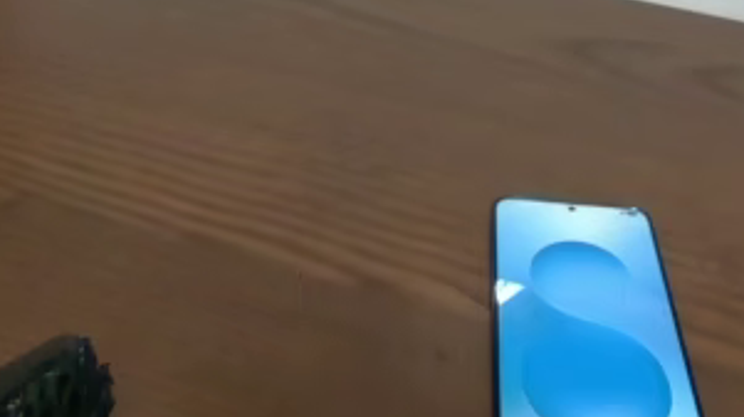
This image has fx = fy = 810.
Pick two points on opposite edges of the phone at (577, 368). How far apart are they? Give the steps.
Physical span ≈ 7.4 cm
Opposite edges: (496, 370), (688, 367)
Apparent span = √((688 - 496)² + (370 - 367)²) = 192 px
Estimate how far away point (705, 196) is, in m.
0.411
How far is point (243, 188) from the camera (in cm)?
37.0
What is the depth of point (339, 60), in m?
0.479
